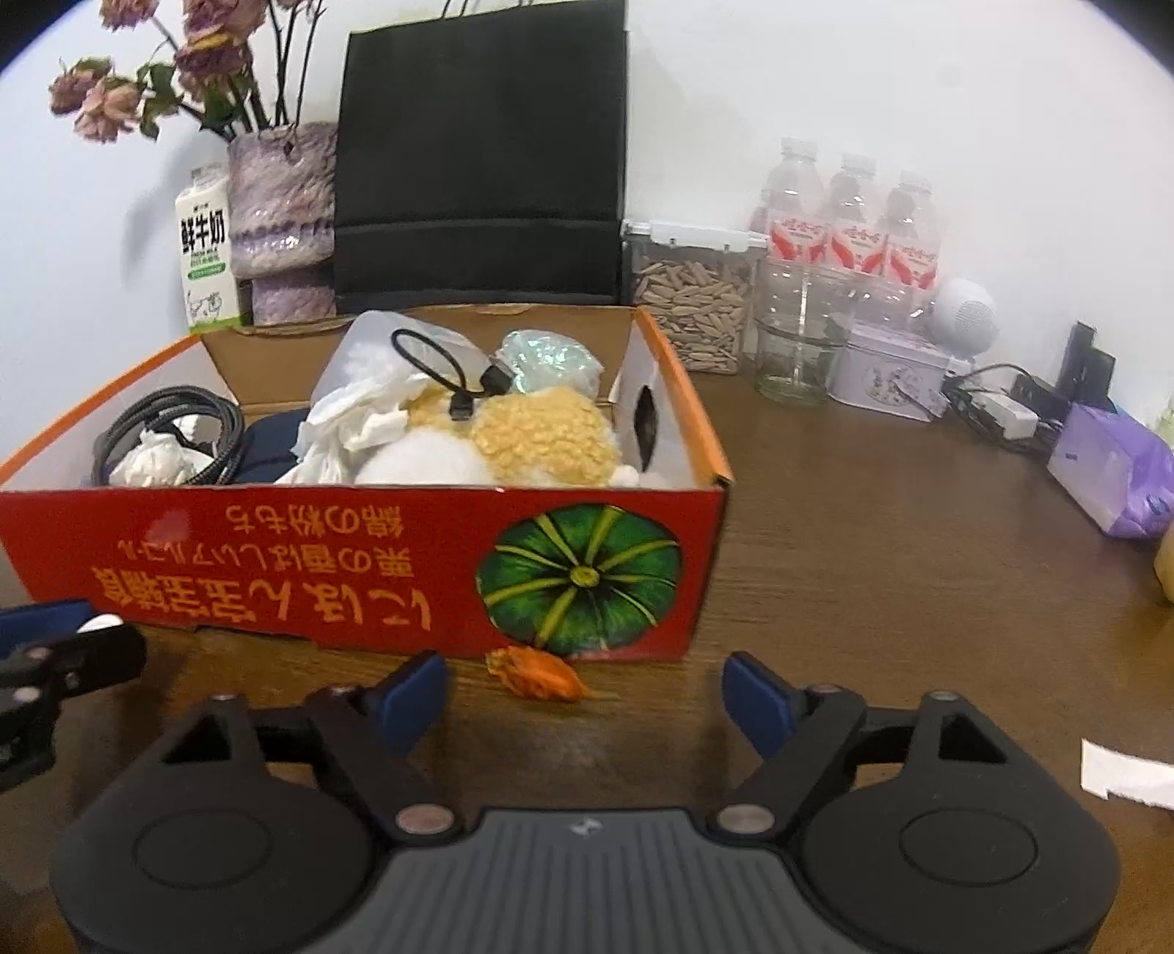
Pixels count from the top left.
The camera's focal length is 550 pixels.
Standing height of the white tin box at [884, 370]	61 mm
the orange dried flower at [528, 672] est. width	14 mm
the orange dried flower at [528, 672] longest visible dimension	39 mm
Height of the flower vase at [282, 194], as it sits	222 mm
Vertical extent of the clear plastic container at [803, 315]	94 mm
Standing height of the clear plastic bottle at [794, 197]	215 mm
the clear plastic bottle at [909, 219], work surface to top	213 mm
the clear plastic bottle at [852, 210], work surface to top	216 mm
